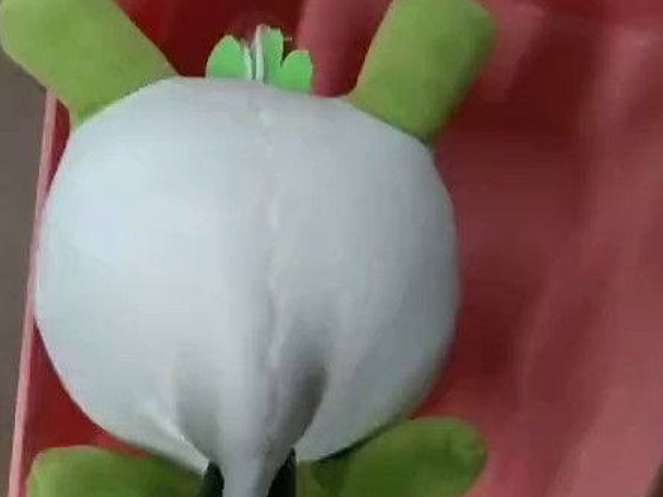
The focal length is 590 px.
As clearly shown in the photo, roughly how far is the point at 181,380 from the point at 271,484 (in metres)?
0.030

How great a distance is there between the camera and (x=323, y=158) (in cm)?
13.8

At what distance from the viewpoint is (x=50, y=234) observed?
0.458 feet

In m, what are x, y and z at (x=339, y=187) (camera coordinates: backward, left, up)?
(-0.137, -0.002, 0.014)

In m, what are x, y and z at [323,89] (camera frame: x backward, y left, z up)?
(-0.277, 0.004, 0.074)

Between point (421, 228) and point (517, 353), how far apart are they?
188 millimetres

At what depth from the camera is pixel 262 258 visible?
129 mm

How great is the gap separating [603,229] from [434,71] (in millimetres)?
172

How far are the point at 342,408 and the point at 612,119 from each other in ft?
0.713

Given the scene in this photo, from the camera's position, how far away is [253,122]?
0.137 m

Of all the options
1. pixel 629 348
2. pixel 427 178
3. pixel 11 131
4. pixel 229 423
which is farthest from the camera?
pixel 11 131

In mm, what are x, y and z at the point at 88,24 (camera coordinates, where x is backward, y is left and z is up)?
(-138, 59, 54)

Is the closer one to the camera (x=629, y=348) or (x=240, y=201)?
(x=240, y=201)

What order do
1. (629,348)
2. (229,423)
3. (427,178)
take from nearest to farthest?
(229,423) < (427,178) < (629,348)

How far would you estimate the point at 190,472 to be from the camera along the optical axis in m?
0.143

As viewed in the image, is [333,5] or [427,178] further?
[333,5]

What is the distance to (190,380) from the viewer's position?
0.419ft

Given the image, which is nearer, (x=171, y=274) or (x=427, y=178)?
(x=171, y=274)

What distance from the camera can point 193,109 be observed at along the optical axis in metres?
0.137

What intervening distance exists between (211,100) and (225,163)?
0.063 ft

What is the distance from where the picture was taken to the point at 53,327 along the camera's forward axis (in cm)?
13.9

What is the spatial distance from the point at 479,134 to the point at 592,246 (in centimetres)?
7.6

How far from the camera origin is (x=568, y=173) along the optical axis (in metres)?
0.292
